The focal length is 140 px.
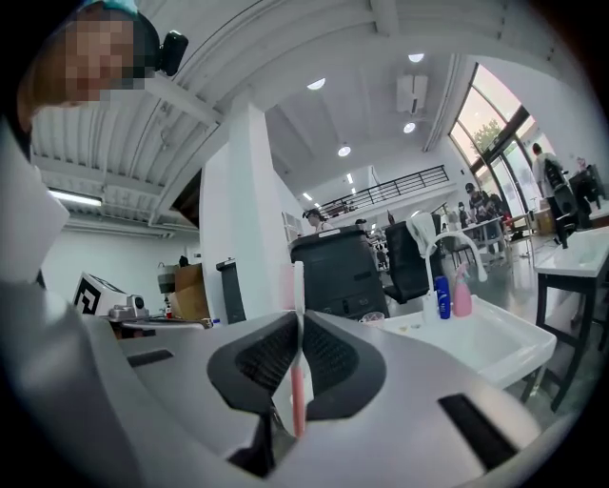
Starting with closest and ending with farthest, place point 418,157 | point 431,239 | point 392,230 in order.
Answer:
point 431,239
point 392,230
point 418,157

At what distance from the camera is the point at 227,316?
1.069m

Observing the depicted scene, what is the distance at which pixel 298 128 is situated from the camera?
452.8 centimetres

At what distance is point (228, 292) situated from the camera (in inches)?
42.35

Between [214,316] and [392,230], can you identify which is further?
[214,316]

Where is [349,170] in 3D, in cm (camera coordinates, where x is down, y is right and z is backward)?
(-326.1, 205.4, -616.1)

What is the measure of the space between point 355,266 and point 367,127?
248.51 inches

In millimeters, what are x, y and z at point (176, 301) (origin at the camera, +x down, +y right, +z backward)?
(588, -1233, -1037)

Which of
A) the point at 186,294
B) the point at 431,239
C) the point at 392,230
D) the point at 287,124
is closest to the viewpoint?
the point at 431,239

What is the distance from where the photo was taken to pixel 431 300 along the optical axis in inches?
17.05

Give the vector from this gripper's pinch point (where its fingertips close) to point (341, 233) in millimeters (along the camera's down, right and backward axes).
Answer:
(-90, 220, -741)

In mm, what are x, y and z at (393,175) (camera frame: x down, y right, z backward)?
(-2825, 3861, -5441)

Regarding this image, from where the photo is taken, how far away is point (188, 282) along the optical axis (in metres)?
1.168

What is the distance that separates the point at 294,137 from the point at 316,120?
1065 mm

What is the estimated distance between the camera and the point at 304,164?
249.52 inches

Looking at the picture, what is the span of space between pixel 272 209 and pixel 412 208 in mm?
6430

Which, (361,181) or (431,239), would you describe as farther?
(361,181)

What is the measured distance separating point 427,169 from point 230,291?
7.597 meters

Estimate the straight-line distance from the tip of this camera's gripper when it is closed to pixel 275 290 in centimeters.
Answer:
58.0

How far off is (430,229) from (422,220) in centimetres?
7.9

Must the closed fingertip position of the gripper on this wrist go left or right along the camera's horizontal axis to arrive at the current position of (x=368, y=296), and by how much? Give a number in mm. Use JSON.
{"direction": "right", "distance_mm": 398}

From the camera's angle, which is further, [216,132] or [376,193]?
[376,193]

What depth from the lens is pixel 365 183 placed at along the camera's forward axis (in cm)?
649.1

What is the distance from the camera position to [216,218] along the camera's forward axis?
1.476 metres

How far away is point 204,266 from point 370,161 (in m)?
7.083

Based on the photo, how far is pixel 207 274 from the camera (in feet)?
4.006

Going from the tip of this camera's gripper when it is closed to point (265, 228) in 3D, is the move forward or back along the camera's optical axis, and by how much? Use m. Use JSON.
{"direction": "forward", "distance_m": 0.604}
